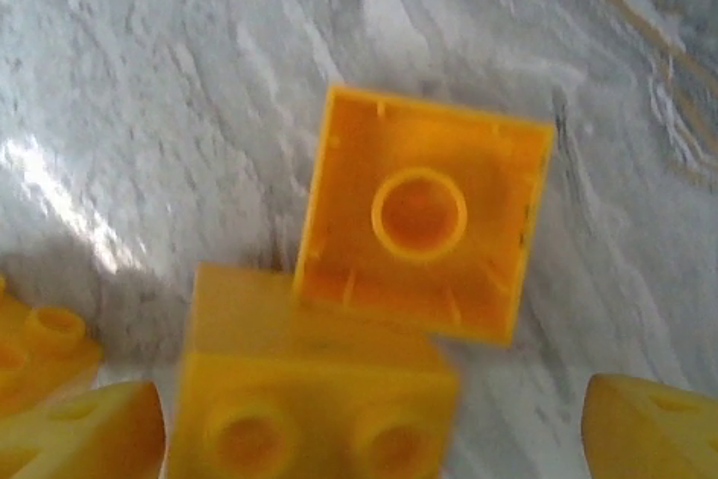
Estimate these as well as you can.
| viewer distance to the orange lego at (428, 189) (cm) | 8.7 |
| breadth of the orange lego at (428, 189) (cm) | 3.3 |
